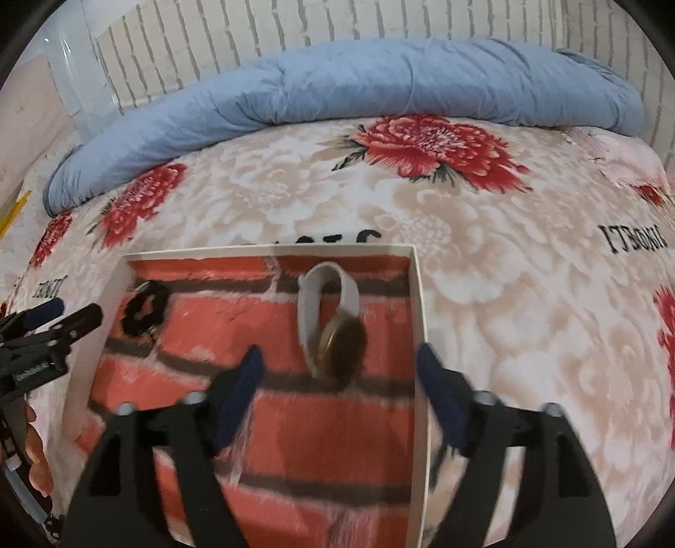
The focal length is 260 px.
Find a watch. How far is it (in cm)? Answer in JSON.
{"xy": [333, 350], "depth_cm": 15.2}
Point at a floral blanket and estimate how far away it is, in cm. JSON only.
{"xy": [547, 261], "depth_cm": 19.2}
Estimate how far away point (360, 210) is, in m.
0.263
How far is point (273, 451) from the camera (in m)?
0.143
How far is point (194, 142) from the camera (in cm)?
44.7
